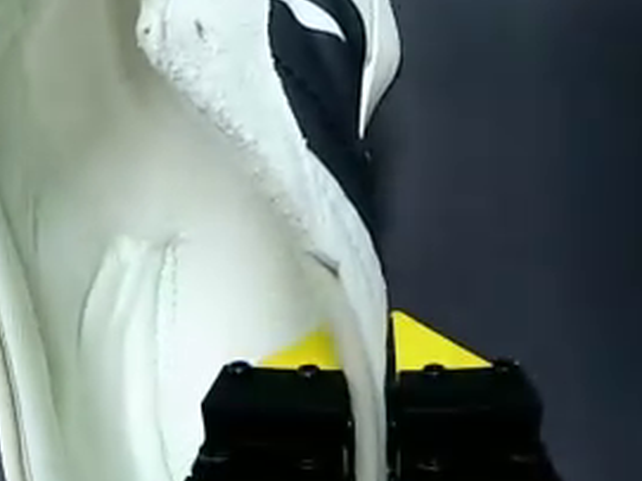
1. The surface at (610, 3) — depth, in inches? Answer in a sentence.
The estimated depth of the surface at (610, 3) from the camera is 10.2 in.
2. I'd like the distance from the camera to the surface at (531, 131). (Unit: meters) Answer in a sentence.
Relative to the camera, the surface at (531, 131) sits at a depth of 0.264 m.
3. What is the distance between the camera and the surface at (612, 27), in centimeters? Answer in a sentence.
The surface at (612, 27) has a depth from the camera of 25.8 cm.
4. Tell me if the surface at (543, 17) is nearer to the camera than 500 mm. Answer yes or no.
Yes.
